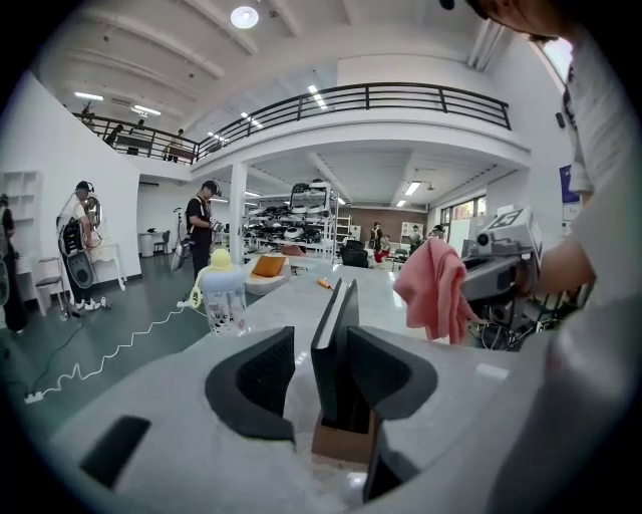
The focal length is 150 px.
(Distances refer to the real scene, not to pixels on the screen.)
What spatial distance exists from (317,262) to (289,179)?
344.6 cm

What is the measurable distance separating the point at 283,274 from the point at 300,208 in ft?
3.893

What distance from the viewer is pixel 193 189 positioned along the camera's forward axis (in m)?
4.390

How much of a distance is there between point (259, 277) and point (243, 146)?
2.721m

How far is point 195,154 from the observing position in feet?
11.719

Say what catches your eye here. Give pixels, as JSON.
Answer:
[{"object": "book", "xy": [337, 347]}]

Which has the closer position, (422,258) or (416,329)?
(422,258)

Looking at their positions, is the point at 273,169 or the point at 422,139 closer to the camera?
the point at 422,139

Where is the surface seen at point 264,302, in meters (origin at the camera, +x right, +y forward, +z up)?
(-0.215, 0.540, -0.192)

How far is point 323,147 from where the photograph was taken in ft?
7.359

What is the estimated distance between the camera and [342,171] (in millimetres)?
3863

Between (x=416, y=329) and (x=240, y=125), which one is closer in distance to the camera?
(x=416, y=329)

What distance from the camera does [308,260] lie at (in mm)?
3041

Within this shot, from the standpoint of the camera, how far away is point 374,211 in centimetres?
536.3

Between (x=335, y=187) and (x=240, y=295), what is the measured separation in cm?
516.3

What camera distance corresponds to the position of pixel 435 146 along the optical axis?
1.653 metres

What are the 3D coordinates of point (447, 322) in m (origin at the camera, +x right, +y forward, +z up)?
(0.119, 0.110, -0.066)

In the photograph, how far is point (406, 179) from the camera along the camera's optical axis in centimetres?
348.2
